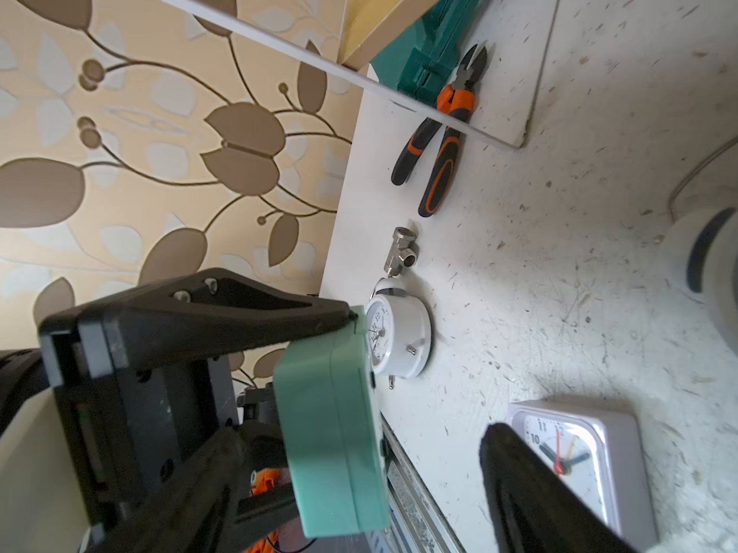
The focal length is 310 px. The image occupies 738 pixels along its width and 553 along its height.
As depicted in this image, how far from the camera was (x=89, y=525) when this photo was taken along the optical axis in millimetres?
101

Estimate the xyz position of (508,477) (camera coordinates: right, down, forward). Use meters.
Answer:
(0.036, 0.048, 0.082)

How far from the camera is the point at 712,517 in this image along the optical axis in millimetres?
147

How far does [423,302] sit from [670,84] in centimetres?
22.5

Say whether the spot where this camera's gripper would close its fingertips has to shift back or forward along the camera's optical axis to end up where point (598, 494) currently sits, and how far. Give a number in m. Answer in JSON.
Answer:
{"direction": "forward", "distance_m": 0.074}

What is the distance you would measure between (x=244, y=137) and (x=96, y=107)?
219 mm

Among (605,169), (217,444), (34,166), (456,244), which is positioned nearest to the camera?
(217,444)

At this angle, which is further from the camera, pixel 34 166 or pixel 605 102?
pixel 34 166

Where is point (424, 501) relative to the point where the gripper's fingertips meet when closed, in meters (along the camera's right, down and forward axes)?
(0.056, 0.151, 0.205)

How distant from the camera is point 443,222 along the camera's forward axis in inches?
12.45

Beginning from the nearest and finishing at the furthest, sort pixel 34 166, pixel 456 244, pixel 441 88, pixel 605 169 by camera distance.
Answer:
pixel 605 169
pixel 456 244
pixel 441 88
pixel 34 166

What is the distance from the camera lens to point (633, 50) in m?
0.187

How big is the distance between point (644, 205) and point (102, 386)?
260mm

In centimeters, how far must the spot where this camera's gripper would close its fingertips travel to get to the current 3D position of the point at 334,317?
4.5

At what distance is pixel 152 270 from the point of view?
556 millimetres

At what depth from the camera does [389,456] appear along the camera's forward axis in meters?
0.356

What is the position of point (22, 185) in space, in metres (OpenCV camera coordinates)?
(-0.534, -0.130, 0.451)

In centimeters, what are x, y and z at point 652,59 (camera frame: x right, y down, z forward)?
(15.9, -11.4, 17.9)

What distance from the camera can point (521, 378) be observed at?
22.8cm

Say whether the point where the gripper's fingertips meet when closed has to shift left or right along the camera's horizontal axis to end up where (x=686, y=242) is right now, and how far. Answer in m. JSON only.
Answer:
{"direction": "right", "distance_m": 0.135}

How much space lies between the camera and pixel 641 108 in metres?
0.182

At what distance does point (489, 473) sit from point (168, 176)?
618 mm

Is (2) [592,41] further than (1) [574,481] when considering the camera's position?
Yes

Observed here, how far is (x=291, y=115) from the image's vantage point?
1.888 ft

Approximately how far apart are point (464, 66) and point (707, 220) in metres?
0.239

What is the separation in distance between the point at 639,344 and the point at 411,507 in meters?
0.251
